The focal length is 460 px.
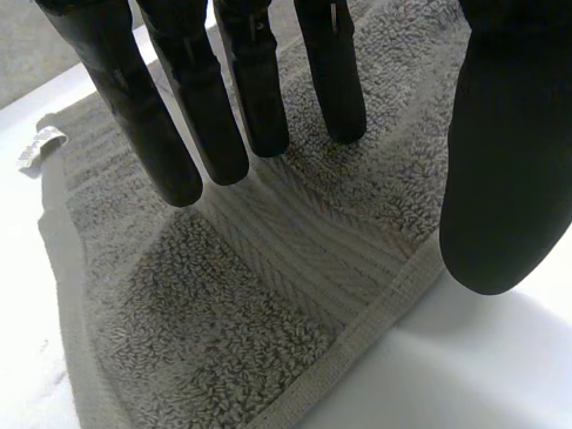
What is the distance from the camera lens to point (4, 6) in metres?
0.62

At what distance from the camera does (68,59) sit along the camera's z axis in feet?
2.22

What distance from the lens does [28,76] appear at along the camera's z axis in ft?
2.15

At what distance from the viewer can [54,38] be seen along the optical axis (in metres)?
0.66

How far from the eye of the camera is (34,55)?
653mm
